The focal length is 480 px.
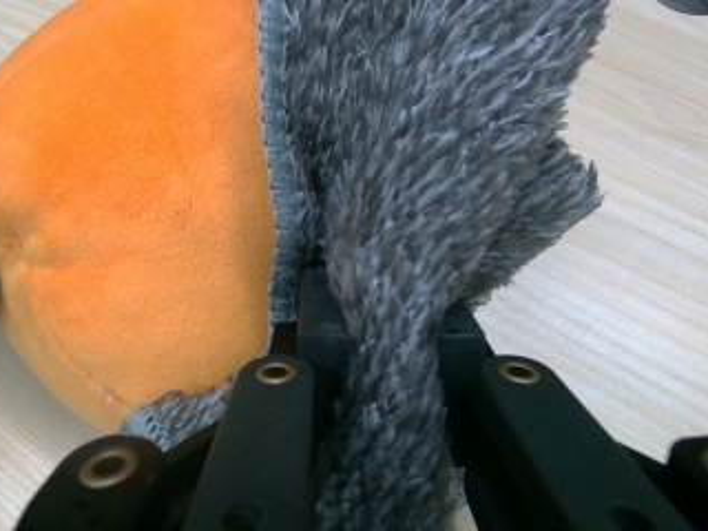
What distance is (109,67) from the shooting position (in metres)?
0.09

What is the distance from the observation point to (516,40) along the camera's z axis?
0.07 m

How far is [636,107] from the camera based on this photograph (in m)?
0.23

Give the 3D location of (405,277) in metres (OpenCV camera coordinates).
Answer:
(0.008, 0.002, 0.076)

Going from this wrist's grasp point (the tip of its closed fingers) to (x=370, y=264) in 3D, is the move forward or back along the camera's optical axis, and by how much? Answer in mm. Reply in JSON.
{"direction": "back", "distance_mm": 35}

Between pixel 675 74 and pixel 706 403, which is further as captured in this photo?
pixel 675 74

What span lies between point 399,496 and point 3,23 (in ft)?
1.00

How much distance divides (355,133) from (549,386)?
0.163 feet

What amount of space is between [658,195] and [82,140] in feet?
0.73

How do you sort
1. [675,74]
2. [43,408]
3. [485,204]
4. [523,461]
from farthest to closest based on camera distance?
[675,74] → [43,408] → [485,204] → [523,461]

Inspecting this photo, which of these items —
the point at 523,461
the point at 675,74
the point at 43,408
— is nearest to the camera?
the point at 523,461

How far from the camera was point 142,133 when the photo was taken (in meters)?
0.09

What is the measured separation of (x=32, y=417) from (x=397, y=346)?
0.539 feet

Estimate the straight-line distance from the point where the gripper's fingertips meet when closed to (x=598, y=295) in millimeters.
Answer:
127

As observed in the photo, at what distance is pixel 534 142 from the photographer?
0.252 ft

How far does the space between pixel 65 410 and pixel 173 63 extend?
0.469ft

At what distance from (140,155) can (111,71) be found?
0.02 m

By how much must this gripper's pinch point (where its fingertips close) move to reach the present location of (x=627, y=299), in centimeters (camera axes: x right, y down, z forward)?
(10.6, 0.7, 8.4)

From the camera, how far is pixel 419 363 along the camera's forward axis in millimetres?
76

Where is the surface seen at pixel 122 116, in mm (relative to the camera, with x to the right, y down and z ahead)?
(-45, -29, 91)

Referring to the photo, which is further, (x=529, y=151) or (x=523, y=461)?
(x=529, y=151)

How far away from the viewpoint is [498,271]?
0.10 meters

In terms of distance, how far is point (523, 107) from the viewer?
0.07 meters

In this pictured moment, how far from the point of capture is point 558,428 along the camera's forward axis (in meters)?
0.06

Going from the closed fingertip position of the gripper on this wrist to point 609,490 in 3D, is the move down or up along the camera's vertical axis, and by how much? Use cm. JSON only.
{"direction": "down", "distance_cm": 1.6}

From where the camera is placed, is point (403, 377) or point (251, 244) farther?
point (251, 244)

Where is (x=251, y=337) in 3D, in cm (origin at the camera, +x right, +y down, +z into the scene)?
(-2.1, 1.5, 9.8)
